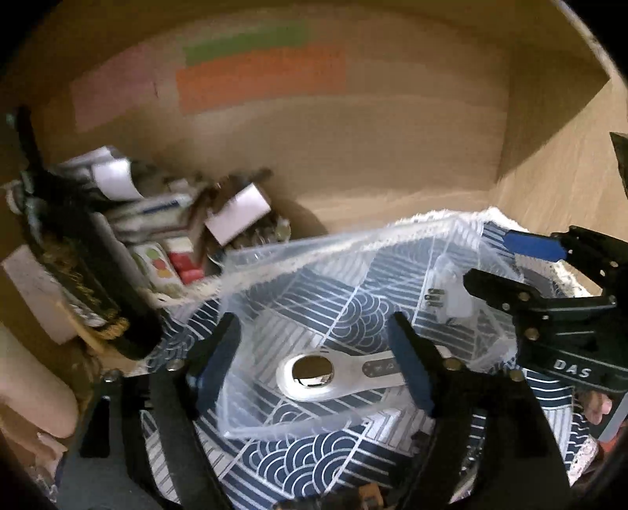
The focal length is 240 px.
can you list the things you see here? a clear plastic box, a white handheld gadget, a white plug, a dark bottle, a patterned cloth, a pile of small packets and black gripper parts.
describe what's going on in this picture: black gripper jaws reach over a clear plastic box holding a white gadget and a plug, set on a blue and white patterned cloth with a dark bottle and clutter to the left.
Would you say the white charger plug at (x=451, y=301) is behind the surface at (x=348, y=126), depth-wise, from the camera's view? No
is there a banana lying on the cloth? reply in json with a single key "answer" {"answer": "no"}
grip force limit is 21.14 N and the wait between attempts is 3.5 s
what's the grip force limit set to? 21.14 N
